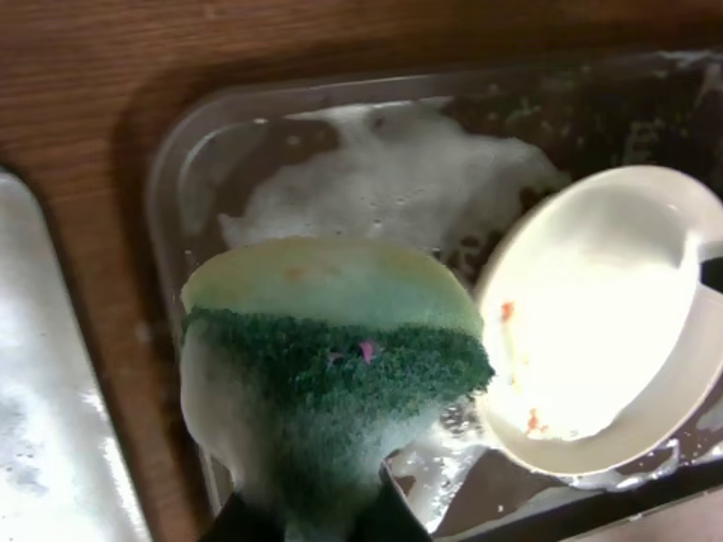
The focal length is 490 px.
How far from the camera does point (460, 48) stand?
246 mm

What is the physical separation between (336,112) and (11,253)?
15.7cm

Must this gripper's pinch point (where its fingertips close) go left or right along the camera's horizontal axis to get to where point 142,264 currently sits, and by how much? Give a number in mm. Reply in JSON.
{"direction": "left", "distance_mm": 92}

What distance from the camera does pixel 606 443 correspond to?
329mm

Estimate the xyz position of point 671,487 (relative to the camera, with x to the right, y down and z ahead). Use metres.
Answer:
(0.222, 0.156, 0.369)

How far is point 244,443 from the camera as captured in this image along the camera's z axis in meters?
0.07

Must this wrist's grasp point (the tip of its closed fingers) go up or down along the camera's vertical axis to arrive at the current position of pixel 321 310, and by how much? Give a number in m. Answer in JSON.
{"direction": "up", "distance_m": 0.028}

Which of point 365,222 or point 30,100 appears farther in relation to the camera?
point 365,222

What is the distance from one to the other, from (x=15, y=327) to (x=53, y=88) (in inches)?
4.13

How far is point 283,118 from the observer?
0.730 ft

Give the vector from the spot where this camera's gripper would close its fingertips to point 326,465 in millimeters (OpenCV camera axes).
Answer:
(4, -7, -26)

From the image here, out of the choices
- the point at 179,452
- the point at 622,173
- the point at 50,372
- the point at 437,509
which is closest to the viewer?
the point at 50,372

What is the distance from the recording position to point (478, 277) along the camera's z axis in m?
0.28

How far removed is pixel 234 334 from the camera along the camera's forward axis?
0.07 meters

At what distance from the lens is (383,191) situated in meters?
0.25

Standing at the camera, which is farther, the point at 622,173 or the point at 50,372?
the point at 622,173

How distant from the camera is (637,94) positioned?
28.3 cm

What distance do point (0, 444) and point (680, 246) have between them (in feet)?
1.26

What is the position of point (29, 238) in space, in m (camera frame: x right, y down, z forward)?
(-0.143, -0.014, 0.198)

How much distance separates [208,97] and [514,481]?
0.956 ft

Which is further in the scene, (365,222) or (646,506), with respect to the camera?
(646,506)

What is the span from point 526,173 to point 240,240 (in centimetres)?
15.7

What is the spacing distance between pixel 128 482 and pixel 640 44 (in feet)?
1.18

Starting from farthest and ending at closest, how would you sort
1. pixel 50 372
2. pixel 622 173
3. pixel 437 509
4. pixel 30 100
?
1. pixel 437 509
2. pixel 622 173
3. pixel 50 372
4. pixel 30 100

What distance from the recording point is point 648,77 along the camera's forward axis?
283 millimetres

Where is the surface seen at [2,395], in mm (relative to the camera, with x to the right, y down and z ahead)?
(-163, 57, 207)

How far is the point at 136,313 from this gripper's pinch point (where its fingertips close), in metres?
0.16
